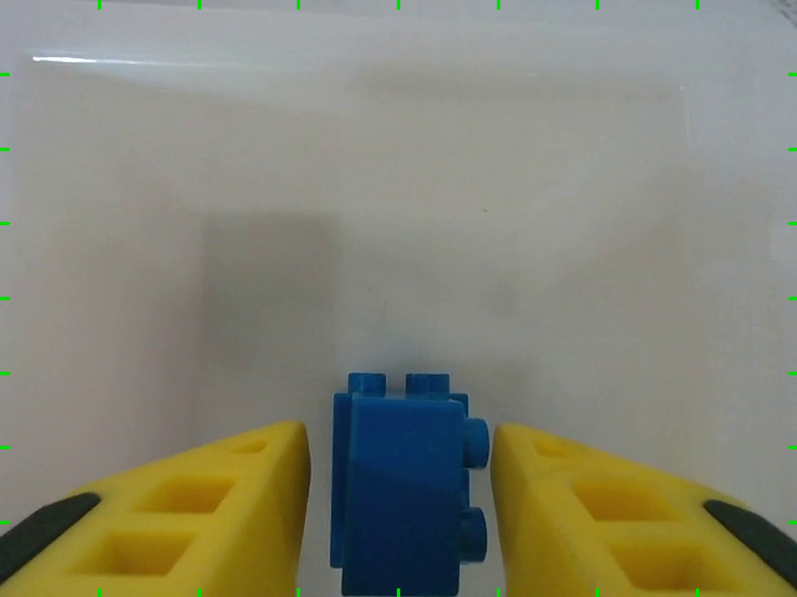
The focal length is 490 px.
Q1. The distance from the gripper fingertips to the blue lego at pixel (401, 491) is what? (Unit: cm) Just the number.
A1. 1.4

